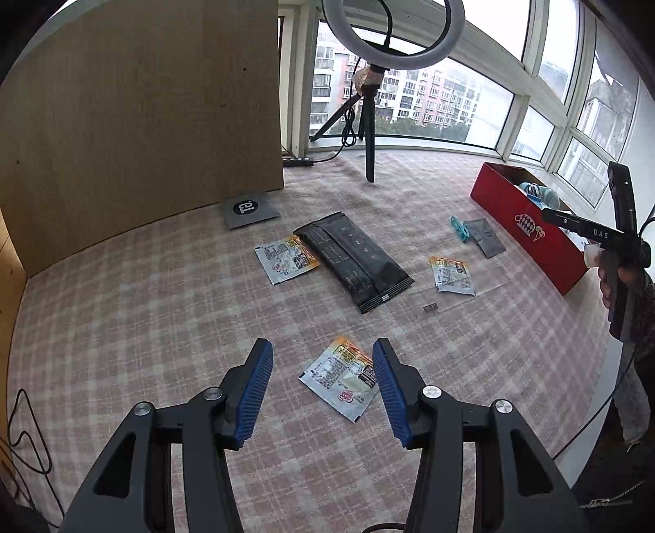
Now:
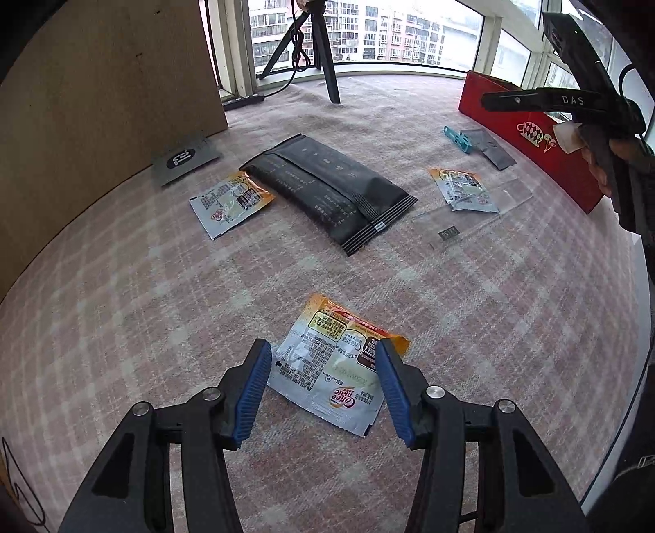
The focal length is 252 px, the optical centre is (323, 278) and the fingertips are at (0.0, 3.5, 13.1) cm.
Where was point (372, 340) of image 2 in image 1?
[369, 367]
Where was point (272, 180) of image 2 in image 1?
[318, 250]
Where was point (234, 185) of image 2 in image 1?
[290, 246]
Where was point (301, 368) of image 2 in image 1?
[325, 376]
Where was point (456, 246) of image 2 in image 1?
[433, 316]
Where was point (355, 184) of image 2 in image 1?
[374, 265]
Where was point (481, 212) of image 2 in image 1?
[459, 294]
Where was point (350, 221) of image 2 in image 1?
[367, 291]
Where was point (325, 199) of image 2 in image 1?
[353, 273]
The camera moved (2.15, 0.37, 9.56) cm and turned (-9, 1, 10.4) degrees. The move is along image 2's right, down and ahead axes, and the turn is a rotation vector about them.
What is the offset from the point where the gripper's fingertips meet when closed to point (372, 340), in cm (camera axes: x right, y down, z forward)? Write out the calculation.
Same point in image 1: (369, 367)
Lens distortion: too large to triangulate
Depth ≈ 12.9 cm
Right of the camera ≈ 2.6 cm
Down from the camera ≈ 3.3 cm
Offset = (right, down, depth) − fingertips = (2.6, 3.3, 12.9) − (0.0, 3.5, 13.1) = (2.6, -0.2, -0.2) cm
Between the fingers? maybe
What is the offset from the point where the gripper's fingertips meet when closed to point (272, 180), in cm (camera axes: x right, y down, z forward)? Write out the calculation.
Same point in image 1: (318, 250)
Lens distortion: too large to triangulate
Depth ≈ 19.2 cm
Right of the camera ≈ -4.2 cm
Down from the camera ≈ -8.0 cm
Offset = (right, down, depth) − fingertips = (-4.2, -8.0, 19.2) − (0.0, 3.5, 13.1) = (-4.2, -11.5, 6.1) cm
Between the fingers? no
